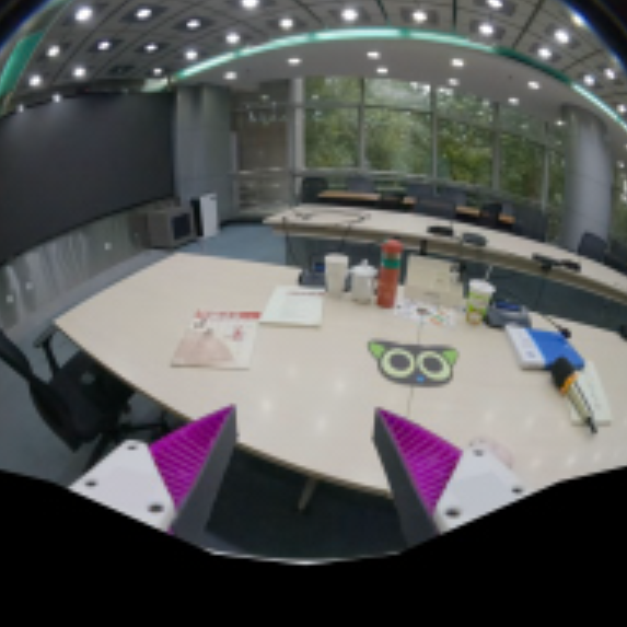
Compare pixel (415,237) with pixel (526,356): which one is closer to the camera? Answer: pixel (526,356)
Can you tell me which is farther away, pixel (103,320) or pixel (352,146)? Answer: pixel (352,146)
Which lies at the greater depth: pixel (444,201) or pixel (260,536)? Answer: pixel (444,201)
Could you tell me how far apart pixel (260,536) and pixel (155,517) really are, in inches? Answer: 45.2 inches
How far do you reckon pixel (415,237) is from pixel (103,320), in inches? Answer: 75.1 inches
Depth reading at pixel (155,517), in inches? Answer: 2.2 inches
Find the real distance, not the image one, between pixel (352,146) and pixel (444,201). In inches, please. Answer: 114.2 inches
